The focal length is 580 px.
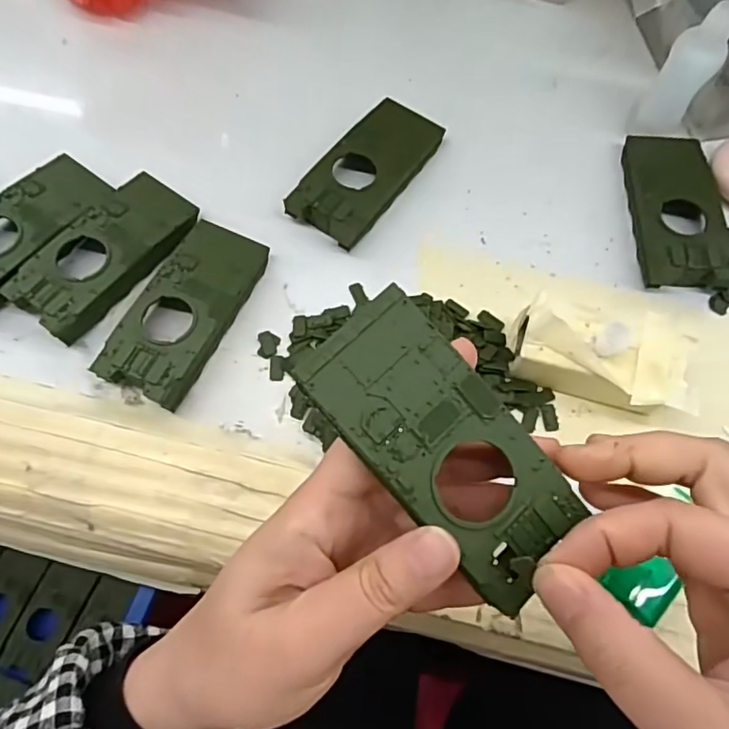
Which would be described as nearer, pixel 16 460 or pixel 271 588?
pixel 271 588

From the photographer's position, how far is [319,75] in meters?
0.45

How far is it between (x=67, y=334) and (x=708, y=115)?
39.7 centimetres

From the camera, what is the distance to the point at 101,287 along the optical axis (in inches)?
12.04

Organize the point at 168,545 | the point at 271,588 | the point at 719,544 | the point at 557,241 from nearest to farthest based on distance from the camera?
the point at 719,544 → the point at 271,588 → the point at 168,545 → the point at 557,241

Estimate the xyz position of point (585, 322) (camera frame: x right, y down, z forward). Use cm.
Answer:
(11.0, -2.1, 28.8)

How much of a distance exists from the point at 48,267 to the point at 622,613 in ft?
1.01

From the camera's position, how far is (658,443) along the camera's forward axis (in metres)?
0.18

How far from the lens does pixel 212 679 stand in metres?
0.18

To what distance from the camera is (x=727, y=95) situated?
33.9cm

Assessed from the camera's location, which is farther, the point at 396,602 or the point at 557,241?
the point at 557,241

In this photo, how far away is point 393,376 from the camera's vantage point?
183 millimetres

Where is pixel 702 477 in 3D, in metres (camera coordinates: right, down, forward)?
(0.106, 0.035, 0.181)

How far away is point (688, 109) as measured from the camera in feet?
1.18

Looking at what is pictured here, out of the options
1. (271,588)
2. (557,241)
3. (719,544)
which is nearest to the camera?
(719,544)

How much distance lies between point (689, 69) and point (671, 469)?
267 mm

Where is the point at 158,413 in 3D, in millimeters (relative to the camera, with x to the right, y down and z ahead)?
(-106, 25, 298)

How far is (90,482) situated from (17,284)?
0.370 feet

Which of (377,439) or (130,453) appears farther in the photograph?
(130,453)

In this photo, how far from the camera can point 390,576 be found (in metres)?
0.18

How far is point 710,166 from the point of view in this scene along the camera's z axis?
349mm

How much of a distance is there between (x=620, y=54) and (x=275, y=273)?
0.957 feet
